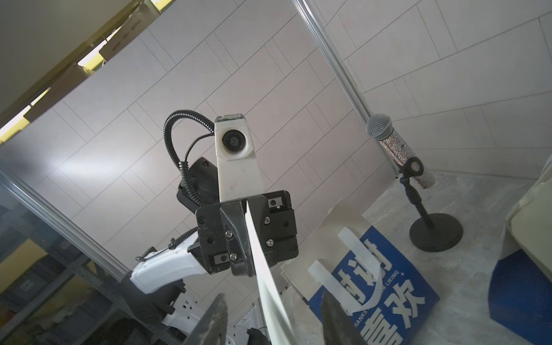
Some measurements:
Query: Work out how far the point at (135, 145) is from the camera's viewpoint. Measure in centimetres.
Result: 69 centimetres
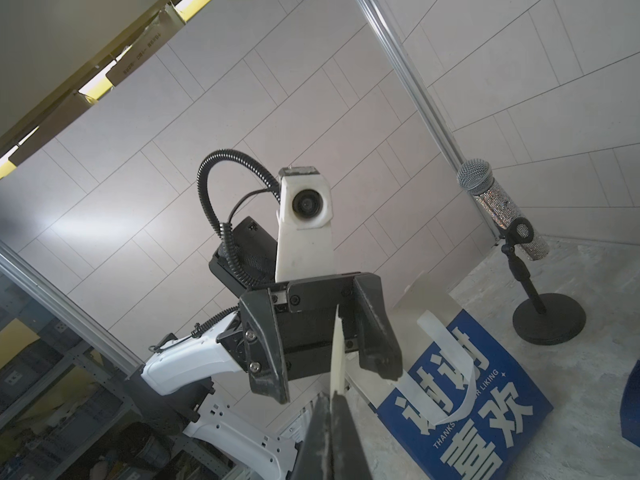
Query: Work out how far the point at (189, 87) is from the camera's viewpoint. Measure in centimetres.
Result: 71 centimetres
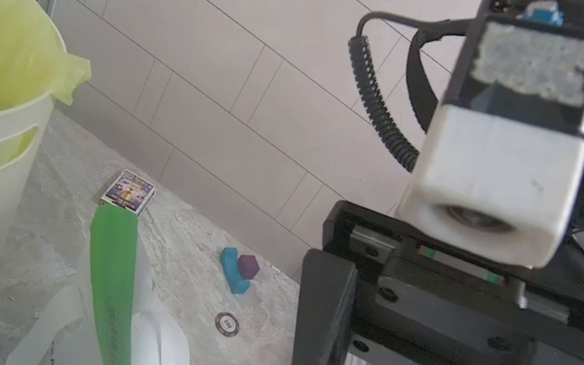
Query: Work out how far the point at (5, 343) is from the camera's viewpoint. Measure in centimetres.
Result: 45 centimetres
